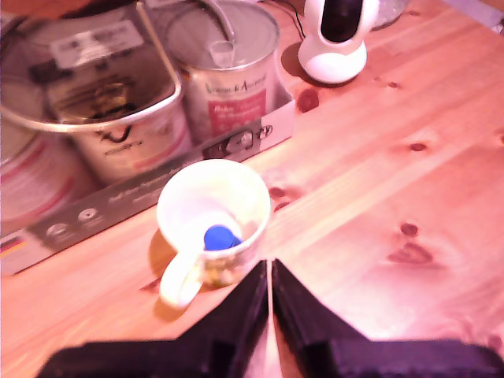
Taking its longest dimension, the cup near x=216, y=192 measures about 11 cm.
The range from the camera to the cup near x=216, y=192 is 31 cm.
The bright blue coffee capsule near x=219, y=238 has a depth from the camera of 28 cm.
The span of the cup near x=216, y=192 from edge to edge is 7 cm.
